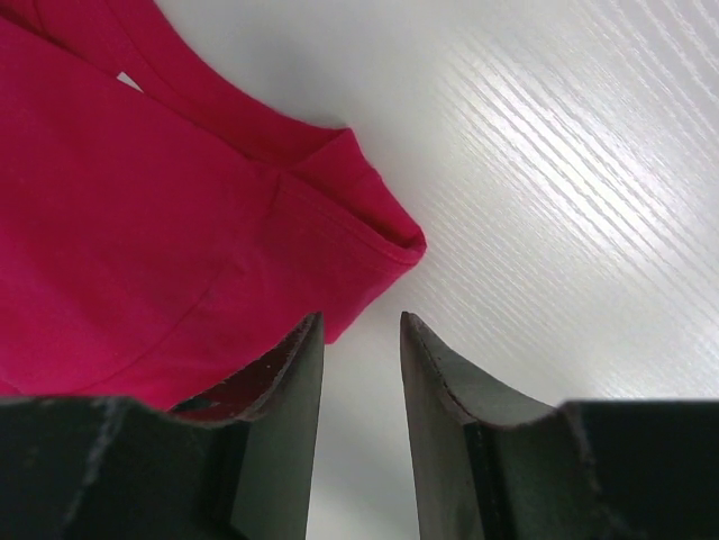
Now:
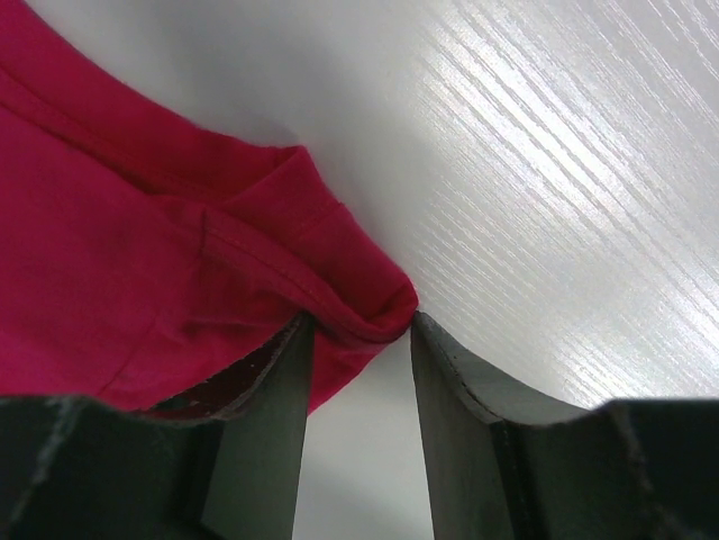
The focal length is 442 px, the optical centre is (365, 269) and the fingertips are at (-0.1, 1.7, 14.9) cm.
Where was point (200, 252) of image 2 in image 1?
[271, 204]
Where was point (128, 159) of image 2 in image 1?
[229, 135]
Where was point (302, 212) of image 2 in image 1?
[347, 175]
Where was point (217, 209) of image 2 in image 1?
[287, 172]
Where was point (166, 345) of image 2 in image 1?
[239, 273]
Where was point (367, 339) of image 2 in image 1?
[394, 260]
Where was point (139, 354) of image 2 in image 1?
[220, 278]
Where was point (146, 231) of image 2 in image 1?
[237, 187]
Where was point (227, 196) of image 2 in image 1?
[294, 162]
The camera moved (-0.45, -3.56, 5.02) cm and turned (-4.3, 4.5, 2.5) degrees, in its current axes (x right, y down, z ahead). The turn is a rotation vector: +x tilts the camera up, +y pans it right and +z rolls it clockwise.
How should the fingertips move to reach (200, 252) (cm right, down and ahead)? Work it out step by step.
Match in image 1: (271, 204)
Lens distortion: small
With the camera's turn undone = (271, 204) rotated by (4.3, -4.5, -2.5) degrees = (229, 173)
Parallax in y = 173 − 252 = -79 px
Pixels from centre = 173 − 269 = -96 px
Depth = (focal length × move down − pixels from centre × move ahead) / parallax = (442 × (-3.56) − (-96) × 5.02) / (-79) = (-1573.52 − (-481.92)) / (-79) = -1091.6 / (-79) = 13.8 cm
Right of the camera = (x − centre x) × depth / focal length = (200 − 365) × 13.8 / 442 = -5.2 cm
Down from the camera = (y − centre y) × depth / focal length = (252 − 269) × 13.8 / 442 = -0.5 cm
From the fingertips = (right, down, depth) − fingertips = (-5.2, -0.5, 13.8) − (-0.1, 1.7, 14.9) = (-5.1, -2.2, -1.1) cm
Between the fingers? no
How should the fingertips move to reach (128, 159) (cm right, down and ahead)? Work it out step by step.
Match in image 1: (229, 135)
Lens distortion: small
With the camera's turn undone = (229, 135) rotated by (4.3, -4.5, -2.5) degrees = (179, 101)
Parallax in y = 101 − 159 = -58 px
Pixels from centre = 101 − 269 = -168 px
Depth = (focal length × move down − pixels from centre × move ahead) / parallax = (442 × (-3.56) − (-168) × 5.02) / (-58) = (-1573.52 − (-843.36)) / (-58) = -730.16 / (-58) = 12.6 cm
Right of the camera = (x − centre x) × depth / focal length = (128 − 365) × 12.6 / 442 = -6.8 cm
Down from the camera = (y − centre y) × depth / focal length = (159 − 269) × 12.6 / 442 = -3.1 cm
From the fingertips = (right, down, depth) − fingertips = (-6.8, -3.1, 12.6) − (-0.1, 1.7, 14.9) = (-6.7, -4.8, -2.3) cm
Between the fingers? no
